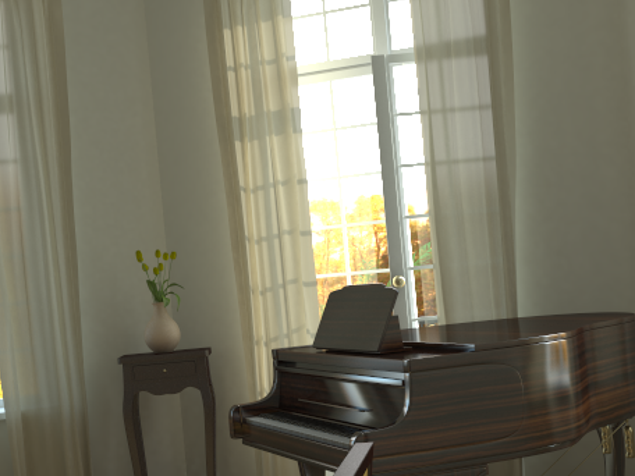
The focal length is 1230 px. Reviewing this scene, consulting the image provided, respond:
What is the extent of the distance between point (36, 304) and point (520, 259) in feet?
9.00

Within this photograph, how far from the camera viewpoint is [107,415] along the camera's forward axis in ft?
24.1

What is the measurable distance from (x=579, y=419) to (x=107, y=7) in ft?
13.2

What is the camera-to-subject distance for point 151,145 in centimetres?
754

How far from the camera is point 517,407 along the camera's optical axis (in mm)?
4723

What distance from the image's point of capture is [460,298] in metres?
6.57

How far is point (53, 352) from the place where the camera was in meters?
7.04

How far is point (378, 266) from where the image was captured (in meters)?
7.34

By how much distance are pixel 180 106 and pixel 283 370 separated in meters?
2.31

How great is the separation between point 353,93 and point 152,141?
4.12 ft

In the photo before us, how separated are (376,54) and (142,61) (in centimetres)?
143

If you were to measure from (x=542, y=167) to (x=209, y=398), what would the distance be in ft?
7.40

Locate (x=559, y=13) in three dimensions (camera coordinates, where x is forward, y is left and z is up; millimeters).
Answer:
(6591, -1271, 1183)

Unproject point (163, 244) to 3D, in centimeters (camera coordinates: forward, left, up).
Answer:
(754, 94, -4)

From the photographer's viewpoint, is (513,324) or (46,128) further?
(46,128)

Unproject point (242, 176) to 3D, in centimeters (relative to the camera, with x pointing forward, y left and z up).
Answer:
(712, 43, 36)

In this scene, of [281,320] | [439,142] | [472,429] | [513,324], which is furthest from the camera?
[281,320]

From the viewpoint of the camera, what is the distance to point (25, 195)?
7.07 meters

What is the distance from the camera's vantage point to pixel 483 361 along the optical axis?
4.68 metres

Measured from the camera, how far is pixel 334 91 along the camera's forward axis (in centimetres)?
744

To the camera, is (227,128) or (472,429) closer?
(472,429)

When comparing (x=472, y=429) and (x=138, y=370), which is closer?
(x=472, y=429)

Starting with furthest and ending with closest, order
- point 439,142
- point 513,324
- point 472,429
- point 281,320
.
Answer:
point 281,320, point 439,142, point 513,324, point 472,429
